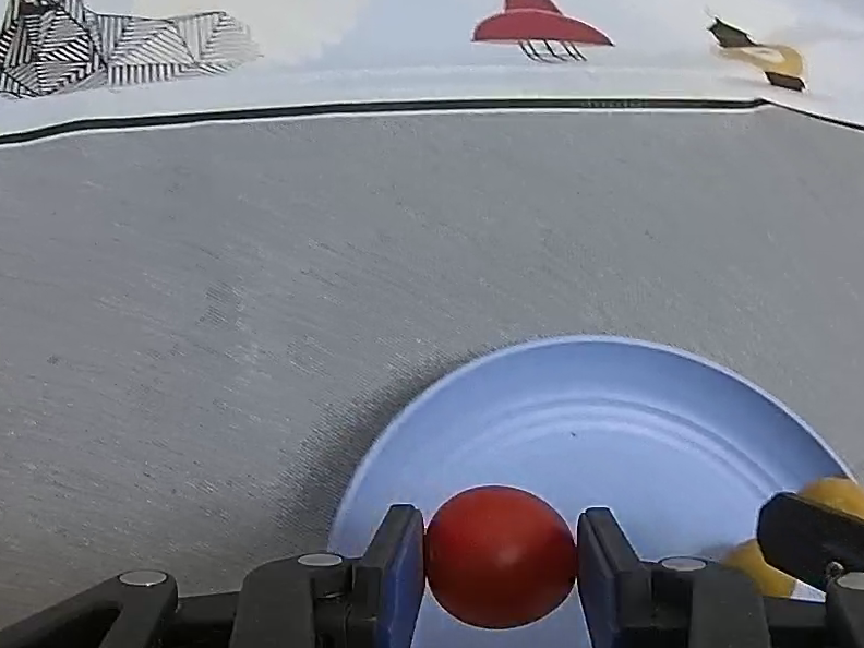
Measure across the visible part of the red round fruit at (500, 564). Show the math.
Real size ≈ 2.7 cm
Opposite edges: (500, 486), (500, 630)
Apparent size = 630 - 486 = 144 px
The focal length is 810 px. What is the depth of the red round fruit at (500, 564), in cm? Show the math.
Depth = focal length * real size / apparent size = 810 * 2.7 / 144 = 15.2 cm
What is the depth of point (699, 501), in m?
0.275
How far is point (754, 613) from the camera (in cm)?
9.0
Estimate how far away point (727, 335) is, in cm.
33.1
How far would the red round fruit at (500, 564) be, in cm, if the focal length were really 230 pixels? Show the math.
Depth = focal length * real size / apparent size = 230 * 2.7 / 144 = 4.3 cm
